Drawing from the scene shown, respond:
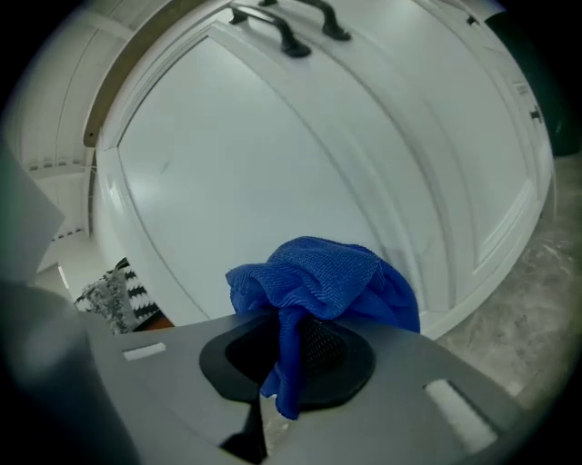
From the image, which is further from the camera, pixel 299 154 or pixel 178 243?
pixel 178 243

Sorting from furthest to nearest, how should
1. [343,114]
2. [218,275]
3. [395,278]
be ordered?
[218,275] → [395,278] → [343,114]

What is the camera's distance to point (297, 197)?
81 millimetres

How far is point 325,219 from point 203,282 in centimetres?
12.3

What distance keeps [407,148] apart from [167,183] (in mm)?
182

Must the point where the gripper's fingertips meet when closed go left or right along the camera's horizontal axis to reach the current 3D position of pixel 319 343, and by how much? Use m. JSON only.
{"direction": "right", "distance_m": 0.024}

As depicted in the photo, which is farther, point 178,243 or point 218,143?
point 178,243

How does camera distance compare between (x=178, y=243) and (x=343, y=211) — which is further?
(x=178, y=243)

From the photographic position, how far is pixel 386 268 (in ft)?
0.294

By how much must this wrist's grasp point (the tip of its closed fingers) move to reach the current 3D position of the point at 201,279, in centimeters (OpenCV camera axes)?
(-7.9, -1.1, 0.7)

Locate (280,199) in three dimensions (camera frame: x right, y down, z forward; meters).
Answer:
(-0.007, -0.022, 0.083)

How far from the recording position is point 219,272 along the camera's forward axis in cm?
10.7

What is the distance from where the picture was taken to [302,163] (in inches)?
2.95

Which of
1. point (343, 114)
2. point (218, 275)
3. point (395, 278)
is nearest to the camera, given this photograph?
point (343, 114)

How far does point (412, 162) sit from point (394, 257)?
64 millimetres

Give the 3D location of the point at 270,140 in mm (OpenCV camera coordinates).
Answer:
(-13, -57, 73)

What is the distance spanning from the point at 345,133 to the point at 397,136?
3.4cm

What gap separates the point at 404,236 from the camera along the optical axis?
0.076 m

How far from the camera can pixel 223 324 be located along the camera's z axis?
0.211ft

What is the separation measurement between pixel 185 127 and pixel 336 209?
0.431 ft

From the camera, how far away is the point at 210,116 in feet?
0.238

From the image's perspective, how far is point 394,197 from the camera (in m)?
0.072

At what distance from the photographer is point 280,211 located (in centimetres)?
8.5

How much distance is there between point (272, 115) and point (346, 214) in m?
0.077

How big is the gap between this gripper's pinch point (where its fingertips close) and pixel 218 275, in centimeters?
5.9

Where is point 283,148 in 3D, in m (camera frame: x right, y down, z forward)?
(-0.005, -0.051, 0.074)
